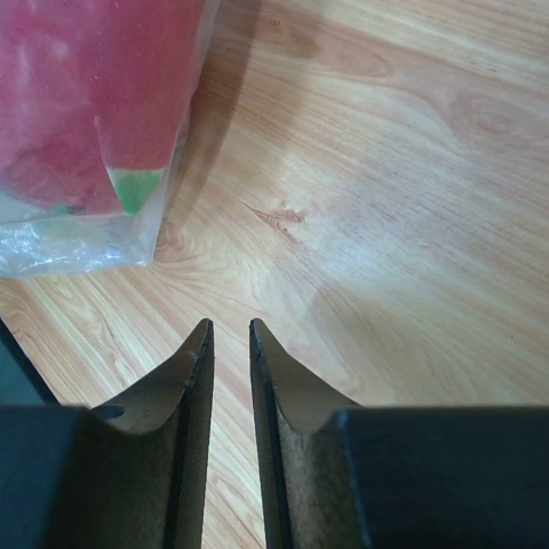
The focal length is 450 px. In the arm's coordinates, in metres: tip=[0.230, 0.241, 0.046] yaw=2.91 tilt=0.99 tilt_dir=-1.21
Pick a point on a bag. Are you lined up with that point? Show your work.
Bag: at (25, 166)
Going straight down, the gripper lands at: (290, 316)
Gap right in the image ≈ -0.063 m
Gap up in the image ≈ 0.057 m
Image right, in the arm's axes = (cos(yaw), sin(yaw)) = (cos(2.91), sin(2.91)) = (-0.973, 0.230)
Image up, in the arm's axes = (-sin(yaw), cos(yaw)) = (-0.230, -0.973)
Move = gap right · image right + gap up · image up = -0.063 · (-0.973, 0.230) + 0.057 · (-0.230, -0.973) = (0.048, -0.070) m
Target = tip + move = (0.230, 0.241) + (0.048, -0.070) = (0.278, 0.171) m
Length of the move = √(0.048² + (-0.070)²) = 0.085 m
Lined up (within 0.02 m)? 0.085 ≥ 0.02, so no
